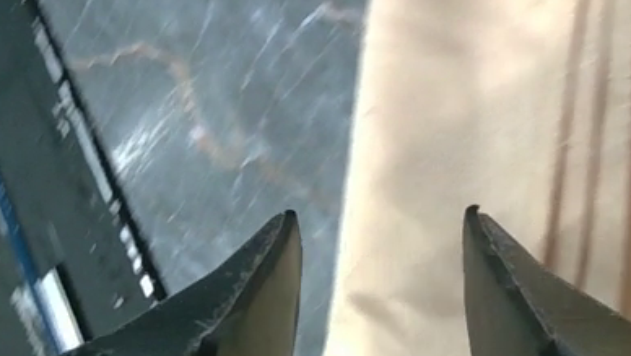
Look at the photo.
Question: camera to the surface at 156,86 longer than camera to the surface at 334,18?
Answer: yes

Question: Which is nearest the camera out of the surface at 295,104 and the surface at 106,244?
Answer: surface at 295,104

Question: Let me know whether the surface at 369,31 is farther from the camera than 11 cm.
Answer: yes

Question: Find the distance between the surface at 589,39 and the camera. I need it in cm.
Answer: 16.4

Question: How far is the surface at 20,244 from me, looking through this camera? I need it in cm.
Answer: 30.9

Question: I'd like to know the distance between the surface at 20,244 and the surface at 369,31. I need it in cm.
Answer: 19.1

